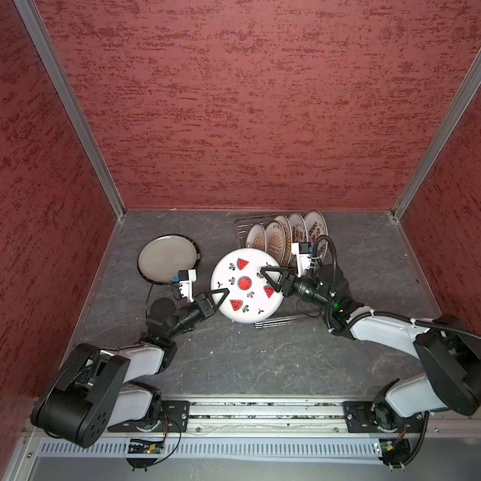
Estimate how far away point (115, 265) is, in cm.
106.7
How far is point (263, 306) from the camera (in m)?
0.802
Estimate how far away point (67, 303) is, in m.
0.908
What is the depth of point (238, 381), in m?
0.812
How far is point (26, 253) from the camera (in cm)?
74.1
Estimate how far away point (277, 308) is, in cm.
78.9
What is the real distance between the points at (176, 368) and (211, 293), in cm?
24.7
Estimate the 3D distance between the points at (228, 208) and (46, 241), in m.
0.690
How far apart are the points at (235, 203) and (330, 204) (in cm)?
41.3
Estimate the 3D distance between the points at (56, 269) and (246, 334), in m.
0.602
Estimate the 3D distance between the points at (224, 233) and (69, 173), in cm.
57.1
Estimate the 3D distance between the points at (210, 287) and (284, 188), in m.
0.578
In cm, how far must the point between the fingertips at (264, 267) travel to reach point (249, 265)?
4.6
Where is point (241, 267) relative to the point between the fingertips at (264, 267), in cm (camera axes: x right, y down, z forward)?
-6.4, 0.2, 1.5
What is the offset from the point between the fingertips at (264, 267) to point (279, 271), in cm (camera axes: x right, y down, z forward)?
3.5, 0.1, -7.1
